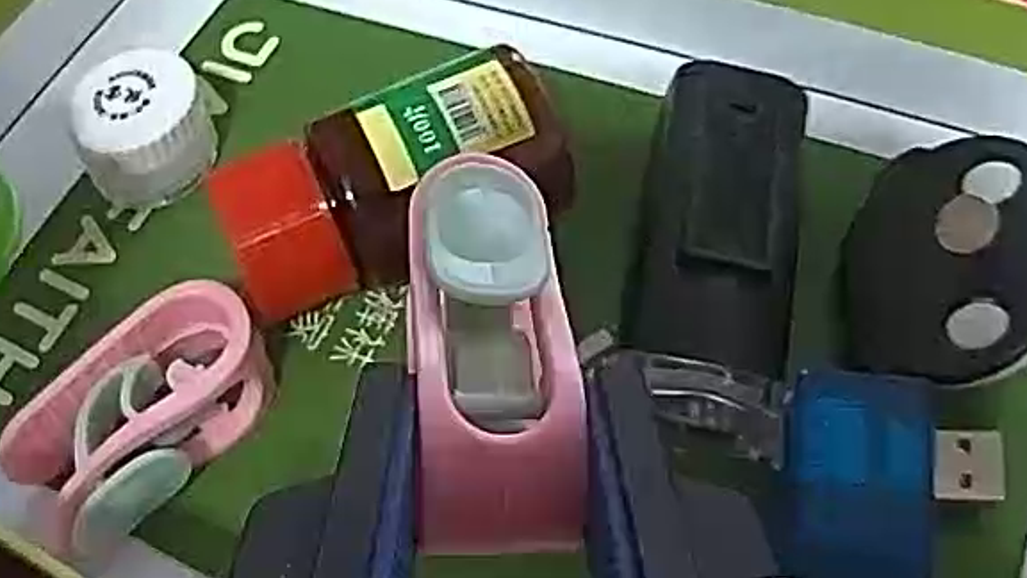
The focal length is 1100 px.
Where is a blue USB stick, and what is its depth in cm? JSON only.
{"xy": [870, 480], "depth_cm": 14.2}
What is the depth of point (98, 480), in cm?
15.2
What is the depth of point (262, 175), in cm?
17.2
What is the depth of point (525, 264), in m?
0.128
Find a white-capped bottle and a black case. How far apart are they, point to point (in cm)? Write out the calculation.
White-capped bottle: pixel (139, 123), depth ≈ 19.6 cm
Black case: pixel (719, 213), depth ≈ 16.8 cm
Gap in the image plane ≈ 10.1 cm
Depth gap = 19.6 − 16.8 = 2.8 cm
Distance = √(gap in the image plane² + depth gap²) = √(10.1² + 2.8²) = 10.5 cm
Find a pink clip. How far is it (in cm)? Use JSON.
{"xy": [487, 338], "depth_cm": 12.3}
